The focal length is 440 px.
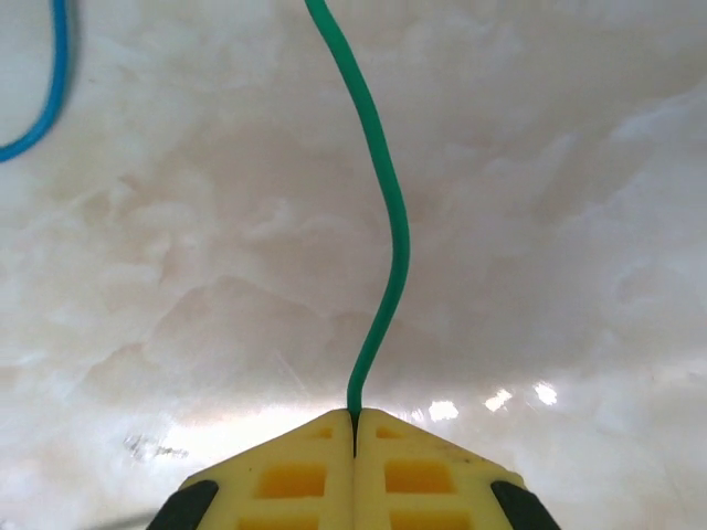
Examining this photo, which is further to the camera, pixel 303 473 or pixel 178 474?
pixel 178 474

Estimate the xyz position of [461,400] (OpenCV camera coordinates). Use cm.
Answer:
(2.8, 3.4, 11.4)

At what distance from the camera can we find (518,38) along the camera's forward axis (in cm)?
9.8

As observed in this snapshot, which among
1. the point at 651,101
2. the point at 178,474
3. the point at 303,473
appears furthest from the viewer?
the point at 178,474

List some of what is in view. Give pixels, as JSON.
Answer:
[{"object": "blue cable", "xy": [57, 67]}, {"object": "green cable", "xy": [401, 243]}]

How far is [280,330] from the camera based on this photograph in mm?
113

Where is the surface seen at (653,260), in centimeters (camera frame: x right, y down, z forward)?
(7.3, -0.2, 10.5)

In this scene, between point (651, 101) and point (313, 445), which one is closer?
point (313, 445)

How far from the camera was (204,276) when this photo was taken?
0.366 ft

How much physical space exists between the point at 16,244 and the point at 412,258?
0.339 ft

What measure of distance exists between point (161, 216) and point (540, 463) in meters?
0.12

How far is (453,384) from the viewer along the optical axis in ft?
0.37

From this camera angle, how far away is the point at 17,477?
125 mm

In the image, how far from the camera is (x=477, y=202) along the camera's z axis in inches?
4.13

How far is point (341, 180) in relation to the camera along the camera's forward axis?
0.11 metres

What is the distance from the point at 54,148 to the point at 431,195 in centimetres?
9.5

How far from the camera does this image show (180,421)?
11.9 cm

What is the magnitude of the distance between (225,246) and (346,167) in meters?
0.04
